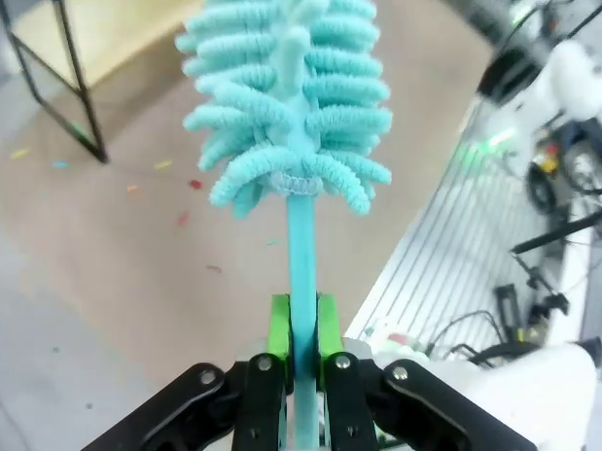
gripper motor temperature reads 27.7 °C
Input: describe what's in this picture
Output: A black gripper with green finger pads holds a light blue fuzzy duster by its handle above a brown surface with colorful scraps on it, with white robot parts and cables off to the right.
Input: checking depth order, point (519,72) or the duster at (284,95) nearer the camera?
Output: the duster at (284,95)
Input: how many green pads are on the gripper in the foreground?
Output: There are two green pads.
Input: Please compute the straight-line distance between the duster at (284,95) and point (67,230). Roughly is fine.
Output: about 44 centimetres
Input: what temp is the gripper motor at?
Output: The gripper motor is at 27.7 °C.
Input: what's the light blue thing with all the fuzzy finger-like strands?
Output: It looks like a microfiber duster.
Input: How far off is point (28,368) from whoever took this picture? Roughly is fine.
Output: about 46 centimetres
